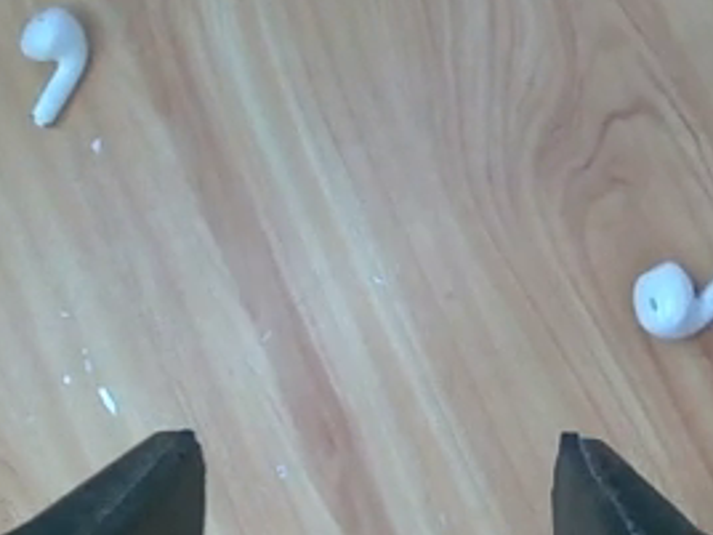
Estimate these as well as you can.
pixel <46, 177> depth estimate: 0.33 metres
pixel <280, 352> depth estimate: 0.31 metres
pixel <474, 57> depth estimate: 0.30 metres
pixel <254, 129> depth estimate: 0.31 metres
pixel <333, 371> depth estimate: 0.30 metres
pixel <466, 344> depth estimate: 0.29 metres
